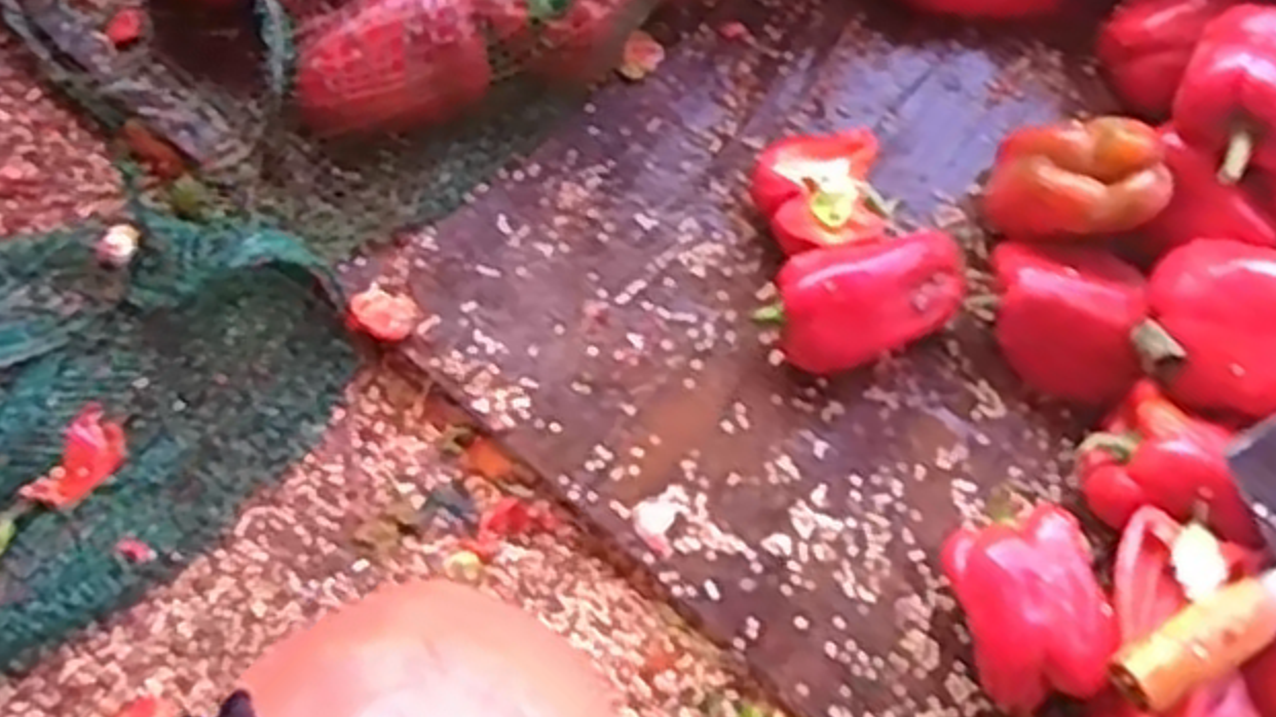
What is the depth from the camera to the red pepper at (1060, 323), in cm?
77.6
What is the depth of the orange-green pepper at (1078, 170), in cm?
77.9
